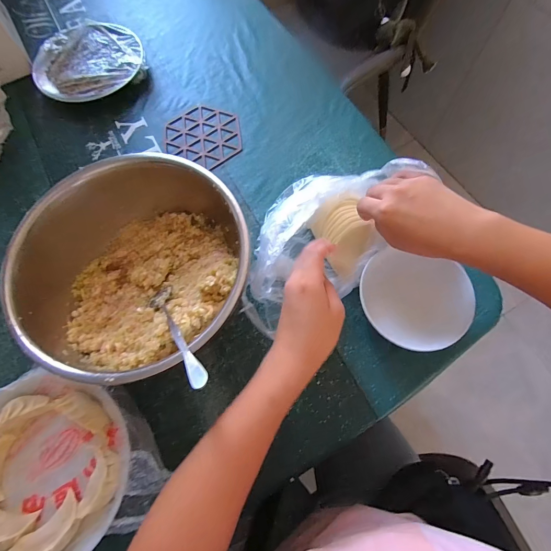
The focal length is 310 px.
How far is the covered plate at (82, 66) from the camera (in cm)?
56.3
